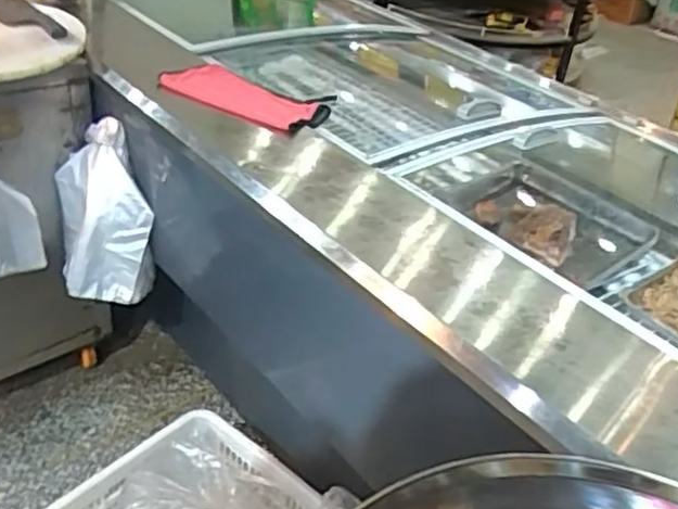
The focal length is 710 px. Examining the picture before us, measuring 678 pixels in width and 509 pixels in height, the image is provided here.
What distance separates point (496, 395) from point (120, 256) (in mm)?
903

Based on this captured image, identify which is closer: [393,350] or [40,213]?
[393,350]

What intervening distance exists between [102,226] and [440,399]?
71.8 centimetres

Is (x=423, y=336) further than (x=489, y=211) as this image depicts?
No

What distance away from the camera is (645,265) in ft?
4.94

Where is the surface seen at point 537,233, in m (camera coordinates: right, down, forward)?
(0.399, -0.041, 1.404)

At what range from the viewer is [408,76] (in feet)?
7.06

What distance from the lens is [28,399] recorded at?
1.75 m

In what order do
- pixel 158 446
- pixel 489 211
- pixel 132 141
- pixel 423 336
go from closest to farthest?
1. pixel 423 336
2. pixel 158 446
3. pixel 132 141
4. pixel 489 211

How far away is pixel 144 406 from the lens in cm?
177.3

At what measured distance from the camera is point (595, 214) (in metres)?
1.62

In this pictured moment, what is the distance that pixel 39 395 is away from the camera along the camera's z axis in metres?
1.78

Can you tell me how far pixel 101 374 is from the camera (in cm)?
185.8

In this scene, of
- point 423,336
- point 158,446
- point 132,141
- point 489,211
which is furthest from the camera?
point 489,211

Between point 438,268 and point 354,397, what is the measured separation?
0.49 meters

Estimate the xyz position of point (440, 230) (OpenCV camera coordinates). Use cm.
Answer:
(14.2, -3.3, 97.6)

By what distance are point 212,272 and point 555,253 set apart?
27.70 inches

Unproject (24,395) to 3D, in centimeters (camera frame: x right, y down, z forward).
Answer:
(-76.0, 34.1, 176.3)

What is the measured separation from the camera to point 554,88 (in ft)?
6.07

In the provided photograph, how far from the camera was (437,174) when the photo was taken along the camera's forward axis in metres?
1.81

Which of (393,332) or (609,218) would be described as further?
(609,218)

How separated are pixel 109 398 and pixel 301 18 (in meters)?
1.22

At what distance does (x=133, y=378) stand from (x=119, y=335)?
0.561 feet
